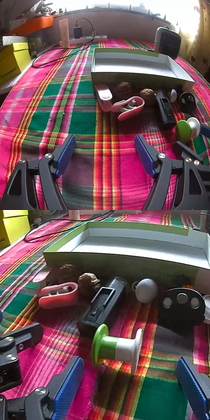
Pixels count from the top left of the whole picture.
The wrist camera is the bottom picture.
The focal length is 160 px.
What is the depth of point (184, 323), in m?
0.138
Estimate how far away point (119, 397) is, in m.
0.105
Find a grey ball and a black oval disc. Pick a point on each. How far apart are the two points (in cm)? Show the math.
Grey ball: at (146, 290), depth ≈ 15.3 cm
Black oval disc: at (183, 306), depth ≈ 13.8 cm
Gap in the image plane ≈ 3.6 cm
Depth gap = 15.3 - 13.8 = 1.5 cm
Distance = √(gap in the image plane² + depth gap²) = √(3.6² + 1.5²) = 3.9 cm
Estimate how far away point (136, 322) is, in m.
0.150
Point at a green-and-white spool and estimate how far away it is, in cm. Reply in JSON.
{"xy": [117, 347], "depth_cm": 10.4}
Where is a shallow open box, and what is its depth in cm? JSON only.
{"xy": [137, 248], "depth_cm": 25.3}
